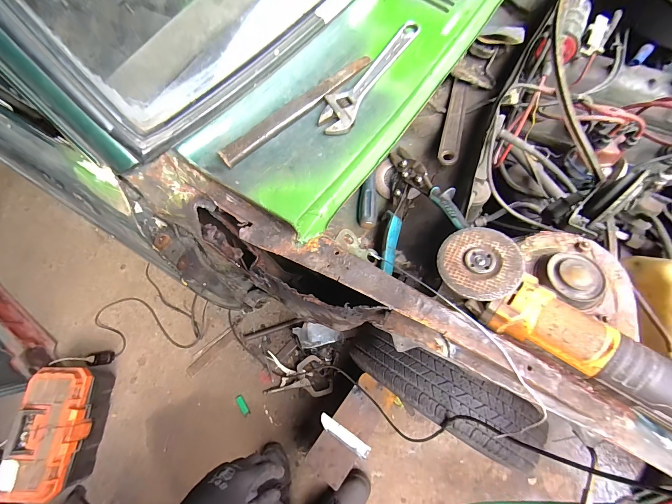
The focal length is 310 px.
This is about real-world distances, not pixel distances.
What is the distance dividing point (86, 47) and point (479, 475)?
1.512 metres

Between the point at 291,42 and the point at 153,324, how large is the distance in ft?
4.342

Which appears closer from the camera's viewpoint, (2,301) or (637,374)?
(637,374)

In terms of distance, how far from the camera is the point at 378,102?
39.3cm

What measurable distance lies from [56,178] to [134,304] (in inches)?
44.78

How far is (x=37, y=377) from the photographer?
1079 millimetres

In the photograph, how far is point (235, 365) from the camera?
1.267 metres

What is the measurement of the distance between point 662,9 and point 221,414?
63.31 inches

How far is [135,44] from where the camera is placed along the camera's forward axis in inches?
13.30

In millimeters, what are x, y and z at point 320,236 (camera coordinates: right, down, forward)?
(-20, -20, 388)

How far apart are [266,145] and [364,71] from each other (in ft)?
0.518

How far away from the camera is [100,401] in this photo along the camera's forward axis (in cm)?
122.0

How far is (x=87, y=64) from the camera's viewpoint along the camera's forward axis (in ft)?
1.086

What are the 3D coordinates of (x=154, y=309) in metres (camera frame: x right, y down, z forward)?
(-0.783, 0.247, 1.359)

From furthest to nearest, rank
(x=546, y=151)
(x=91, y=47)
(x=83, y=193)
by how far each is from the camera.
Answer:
(x=546, y=151)
(x=83, y=193)
(x=91, y=47)

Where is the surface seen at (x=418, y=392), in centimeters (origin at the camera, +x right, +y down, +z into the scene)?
(18.0, 30.6, 68.4)

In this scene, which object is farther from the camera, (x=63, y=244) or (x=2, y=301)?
(x=63, y=244)

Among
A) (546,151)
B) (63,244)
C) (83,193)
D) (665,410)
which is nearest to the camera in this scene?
(665,410)

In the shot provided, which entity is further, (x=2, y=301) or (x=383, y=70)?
(x=2, y=301)

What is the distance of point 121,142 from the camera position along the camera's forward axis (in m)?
0.355

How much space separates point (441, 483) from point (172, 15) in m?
1.437

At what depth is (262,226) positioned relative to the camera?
1.264 feet

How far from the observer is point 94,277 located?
145.8cm
